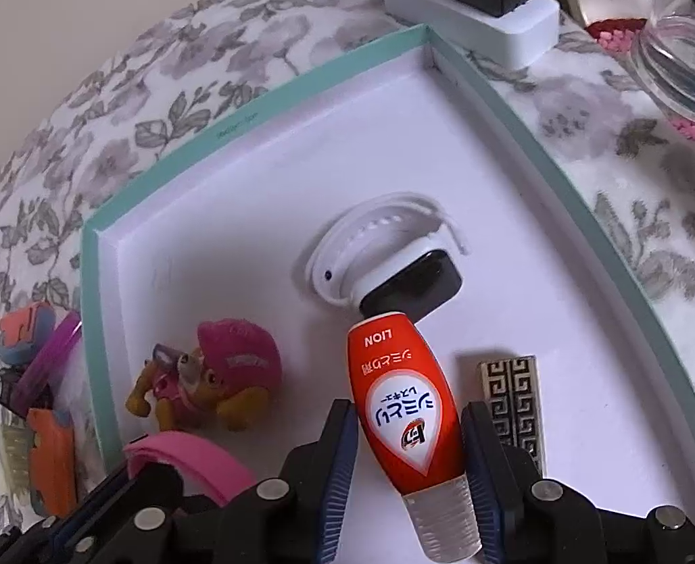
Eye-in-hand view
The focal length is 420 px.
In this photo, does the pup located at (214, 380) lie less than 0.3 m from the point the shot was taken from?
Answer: yes
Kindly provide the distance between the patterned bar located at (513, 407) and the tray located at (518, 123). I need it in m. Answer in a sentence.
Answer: The real-world distance between the patterned bar located at (513, 407) and the tray located at (518, 123) is approximately 0.114 m.
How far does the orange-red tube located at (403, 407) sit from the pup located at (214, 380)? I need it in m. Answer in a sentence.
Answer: The distance separating the pup located at (214, 380) and the orange-red tube located at (403, 407) is roughly 0.077 m.
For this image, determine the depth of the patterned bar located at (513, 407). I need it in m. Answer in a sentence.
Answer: From where the picture was taken, the patterned bar located at (513, 407) is about 0.129 m away.
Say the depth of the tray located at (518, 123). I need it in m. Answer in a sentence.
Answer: The camera's distance to the tray located at (518, 123) comes out to 0.154 m.
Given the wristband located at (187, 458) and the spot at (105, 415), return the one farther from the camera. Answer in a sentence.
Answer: Out of the wristband located at (187, 458) and the spot at (105, 415), the one further from the camera is the spot at (105, 415).
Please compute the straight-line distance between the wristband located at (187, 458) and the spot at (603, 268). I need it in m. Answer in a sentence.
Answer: The distance from the wristband located at (187, 458) to the spot at (603, 268) is 0.159 m.
